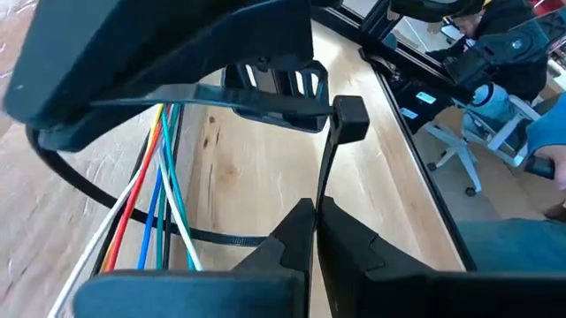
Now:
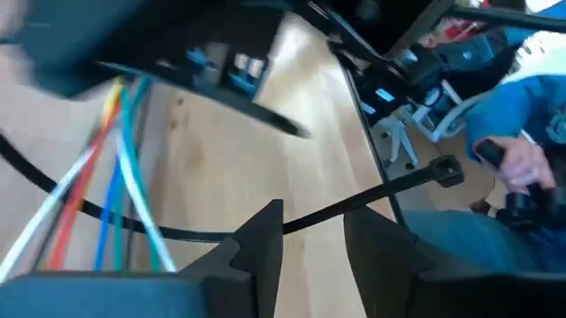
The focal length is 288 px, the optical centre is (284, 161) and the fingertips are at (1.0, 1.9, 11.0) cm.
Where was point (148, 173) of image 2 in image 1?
[184, 186]
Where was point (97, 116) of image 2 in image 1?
[146, 137]
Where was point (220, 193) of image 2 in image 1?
[251, 205]
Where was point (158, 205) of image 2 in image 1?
[193, 216]
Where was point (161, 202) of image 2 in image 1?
[195, 214]
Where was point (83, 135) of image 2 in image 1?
[133, 154]
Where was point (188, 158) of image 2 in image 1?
[220, 172]
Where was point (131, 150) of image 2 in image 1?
[170, 166]
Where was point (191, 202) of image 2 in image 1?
[223, 214]
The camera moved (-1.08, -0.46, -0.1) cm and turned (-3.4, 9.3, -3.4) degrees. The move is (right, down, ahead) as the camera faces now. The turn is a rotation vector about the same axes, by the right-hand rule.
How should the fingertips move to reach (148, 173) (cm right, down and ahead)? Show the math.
In image 1: (184, 186)
Lens distortion: small
Without the rotation = (184, 186) rotated by (3.4, -9.3, 3.4) degrees = (127, 162)
Parallax in x = 127 - 148 = -21 px
Pixels from centre = 127 - 284 = -157 px
Depth = (focal length * move right - pixels from centre * move ahead) / parallax = (288 * (-1.08) - (-157) * (-0.1)) / (-21) = (-311.04 - 15.7) / (-21) = -326.74 / (-21) = 15.6 cm
Right of the camera = (x - centre x) * depth / focal length = (148 - 284) * 15.6 / 288 = -7.4 cm
Down from the camera = (y - centre y) * depth / focal length = (173 - 161) * 15.6 / 288 = 0.6 cm
Offset = (right, down, depth) - fingertips = (-7.4, 0.6, 15.6) - (1.0, 1.9, 11.0) = (-8.4, -1.3, 4.6) cm
Between the fingers? no
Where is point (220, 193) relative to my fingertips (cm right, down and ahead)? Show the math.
In image 1: (251, 205)
Lens distortion: small
Without the rotation = (251, 205) rotated by (3.4, -9.3, 3.4) degrees = (201, 185)
Parallax in x = 201 - 220 = -19 px
Pixels from centre = 201 - 284 = -83 px
Depth = (focal length * move right - pixels from centre * move ahead) / parallax = (288 * (-1.08) - (-83) * (-0.1)) / (-19) = (-311.04 - 8.3) / (-19) = -319.34 / (-19) = 16.8 cm
Right of the camera = (x - centre x) * depth / focal length = (220 - 284) * 16.8 / 288 = -3.7 cm
Down from the camera = (y - centre y) * depth / focal length = (193 - 161) * 16.8 / 288 = 1.9 cm
Offset = (right, down, depth) - fingertips = (-3.7, 1.9, 16.8) - (1.0, 1.9, 11.0) = (-4.7, 0.0, 5.8) cm
Between the fingers? no
